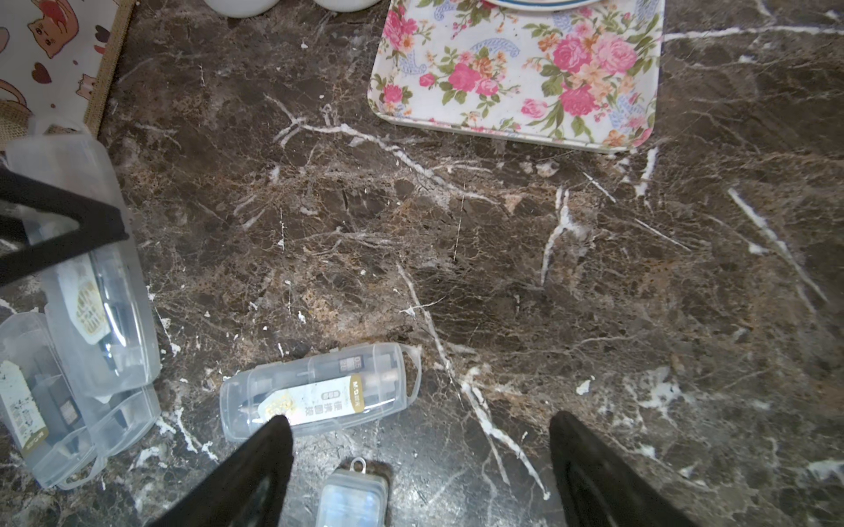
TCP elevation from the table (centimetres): 11.6
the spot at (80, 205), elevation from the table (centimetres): 10.7
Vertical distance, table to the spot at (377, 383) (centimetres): 1.8
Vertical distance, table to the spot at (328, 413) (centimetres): 1.6
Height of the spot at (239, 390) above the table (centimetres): 1.6
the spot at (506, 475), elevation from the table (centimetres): 0.0
